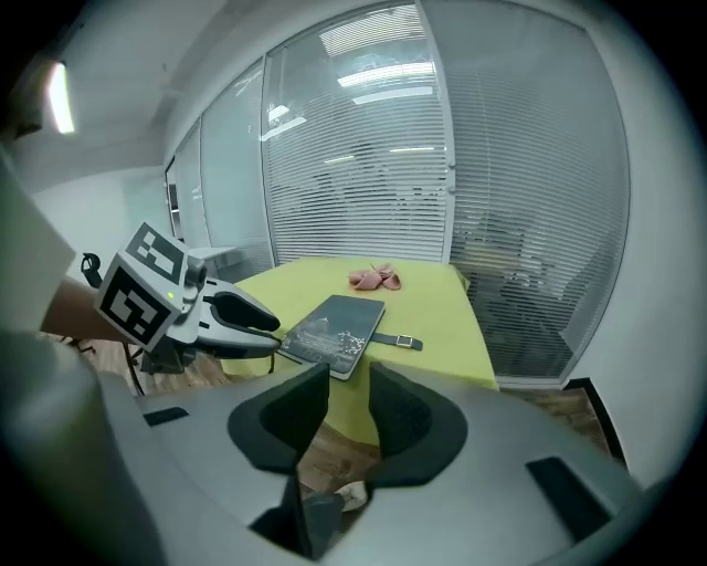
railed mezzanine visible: No.
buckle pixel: column 400, row 341
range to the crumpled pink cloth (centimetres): 49.1
